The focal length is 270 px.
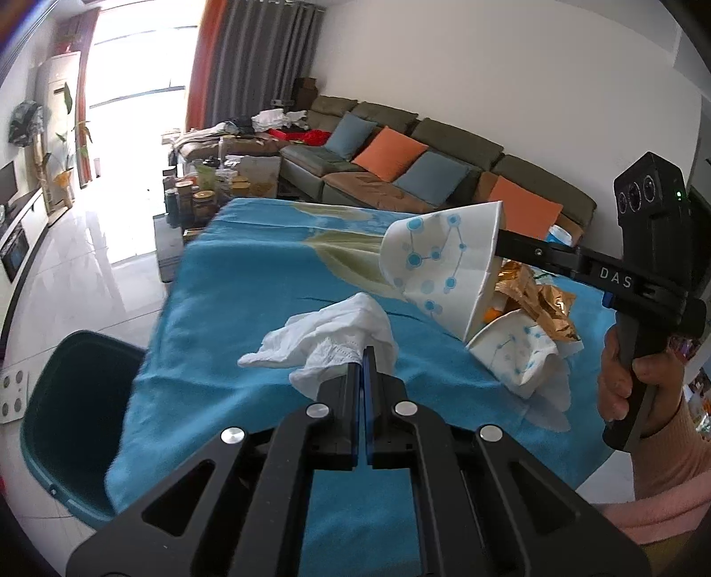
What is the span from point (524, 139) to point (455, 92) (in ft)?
2.299

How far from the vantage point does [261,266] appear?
0.836ft

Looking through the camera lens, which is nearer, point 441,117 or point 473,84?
point 473,84

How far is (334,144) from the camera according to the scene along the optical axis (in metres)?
2.156

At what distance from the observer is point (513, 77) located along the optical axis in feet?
4.274

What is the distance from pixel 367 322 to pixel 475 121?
7.186 feet

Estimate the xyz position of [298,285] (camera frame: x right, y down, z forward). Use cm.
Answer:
(-5.6, -0.1, 25.2)

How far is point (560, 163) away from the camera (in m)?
1.313

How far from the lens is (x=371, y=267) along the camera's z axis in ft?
0.985

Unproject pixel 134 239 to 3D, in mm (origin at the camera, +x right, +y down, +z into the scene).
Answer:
(-1504, -316, 1362)

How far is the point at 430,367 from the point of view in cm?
20.6

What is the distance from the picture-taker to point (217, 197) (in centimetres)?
88.1

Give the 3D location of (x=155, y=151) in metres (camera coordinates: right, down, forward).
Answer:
(-2.805, -1.870, 2.643)

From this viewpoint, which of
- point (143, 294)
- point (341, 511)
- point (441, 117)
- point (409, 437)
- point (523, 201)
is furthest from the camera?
point (441, 117)

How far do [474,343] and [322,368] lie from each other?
162mm

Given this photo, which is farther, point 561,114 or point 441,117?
point 441,117

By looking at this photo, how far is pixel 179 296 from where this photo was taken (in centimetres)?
21.7

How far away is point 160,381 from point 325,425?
157mm

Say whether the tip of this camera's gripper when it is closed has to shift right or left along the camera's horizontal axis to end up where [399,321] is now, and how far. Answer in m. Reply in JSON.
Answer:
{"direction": "right", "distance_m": 0.038}

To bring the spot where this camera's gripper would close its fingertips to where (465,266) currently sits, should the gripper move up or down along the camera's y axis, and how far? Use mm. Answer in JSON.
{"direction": "up", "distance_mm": 52}

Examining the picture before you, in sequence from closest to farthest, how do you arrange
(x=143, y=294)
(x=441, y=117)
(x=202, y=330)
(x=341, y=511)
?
(x=341, y=511) → (x=202, y=330) → (x=143, y=294) → (x=441, y=117)

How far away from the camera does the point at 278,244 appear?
28.0cm

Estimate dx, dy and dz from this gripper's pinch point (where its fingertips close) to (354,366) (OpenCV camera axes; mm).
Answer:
(-1, -3, -23)

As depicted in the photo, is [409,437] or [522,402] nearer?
[409,437]

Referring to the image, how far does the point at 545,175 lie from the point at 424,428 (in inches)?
74.75

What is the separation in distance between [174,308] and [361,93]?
9.898ft

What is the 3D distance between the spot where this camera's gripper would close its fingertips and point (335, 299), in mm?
126
